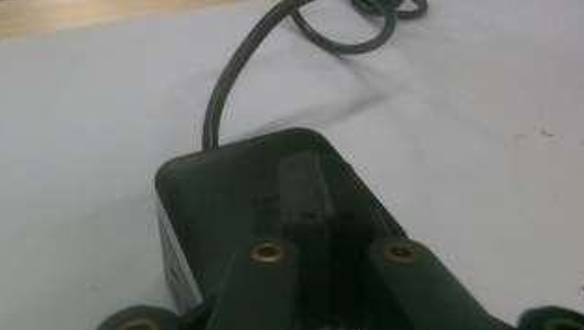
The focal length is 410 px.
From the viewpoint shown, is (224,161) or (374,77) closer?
(224,161)

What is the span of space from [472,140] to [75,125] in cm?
22.5

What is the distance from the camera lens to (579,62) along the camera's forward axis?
352 mm

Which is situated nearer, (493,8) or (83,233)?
(83,233)

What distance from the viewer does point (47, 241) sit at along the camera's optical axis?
15.6 centimetres

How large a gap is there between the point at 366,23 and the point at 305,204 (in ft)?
0.938

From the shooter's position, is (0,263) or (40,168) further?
(40,168)

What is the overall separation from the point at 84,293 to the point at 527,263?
19.0 centimetres

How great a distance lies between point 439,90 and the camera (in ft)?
0.929

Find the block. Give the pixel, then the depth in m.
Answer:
(213, 187), 0.115 m

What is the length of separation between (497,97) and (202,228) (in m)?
0.257

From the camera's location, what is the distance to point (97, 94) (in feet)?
0.720

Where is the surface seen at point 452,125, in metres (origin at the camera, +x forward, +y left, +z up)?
(0.257, -0.100, 0.024)

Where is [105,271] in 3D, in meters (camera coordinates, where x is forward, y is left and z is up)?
(0.152, 0.072, -0.041)

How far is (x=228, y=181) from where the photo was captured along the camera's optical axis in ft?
0.386

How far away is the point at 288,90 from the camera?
25.2 cm

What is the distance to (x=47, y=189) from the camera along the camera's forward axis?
0.173 meters

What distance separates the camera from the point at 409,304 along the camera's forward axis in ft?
0.202
